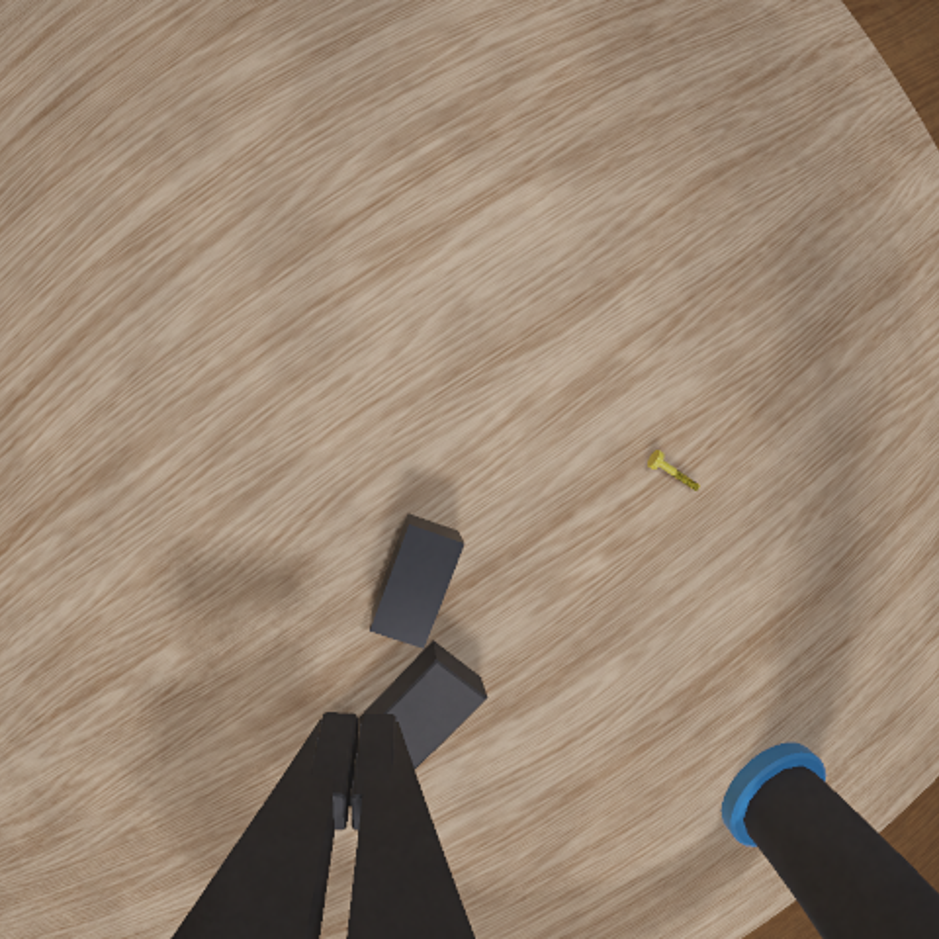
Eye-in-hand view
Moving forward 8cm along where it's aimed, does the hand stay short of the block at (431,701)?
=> yes
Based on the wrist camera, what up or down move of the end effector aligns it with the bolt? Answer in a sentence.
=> Jog 3.5cm up.
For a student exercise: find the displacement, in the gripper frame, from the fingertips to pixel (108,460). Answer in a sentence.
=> You'd move 17.1cm left, 3.6cm up and 22.4cm forward.
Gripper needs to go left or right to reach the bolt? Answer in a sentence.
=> It's right for the bolt.
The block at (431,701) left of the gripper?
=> no
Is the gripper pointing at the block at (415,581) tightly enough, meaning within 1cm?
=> no
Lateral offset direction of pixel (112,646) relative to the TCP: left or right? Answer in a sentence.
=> For pixel (112,646), it's left.
